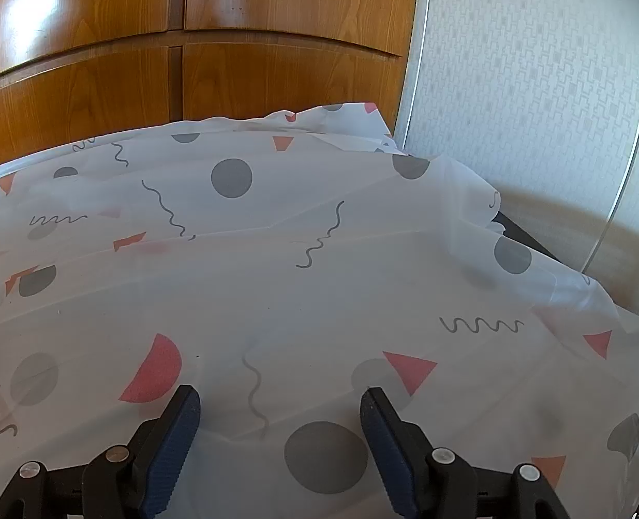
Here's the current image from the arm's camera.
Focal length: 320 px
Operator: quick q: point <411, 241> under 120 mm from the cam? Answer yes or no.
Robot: No
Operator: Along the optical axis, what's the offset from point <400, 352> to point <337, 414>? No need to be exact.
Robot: Depth difference is -34 mm.
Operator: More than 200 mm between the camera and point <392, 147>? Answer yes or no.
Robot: Yes
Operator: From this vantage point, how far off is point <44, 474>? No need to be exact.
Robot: I'd say 44 mm.
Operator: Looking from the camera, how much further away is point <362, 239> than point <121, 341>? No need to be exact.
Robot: Roughly 97 mm farther from the camera.
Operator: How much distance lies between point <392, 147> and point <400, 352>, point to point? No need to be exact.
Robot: Close to 328 mm.
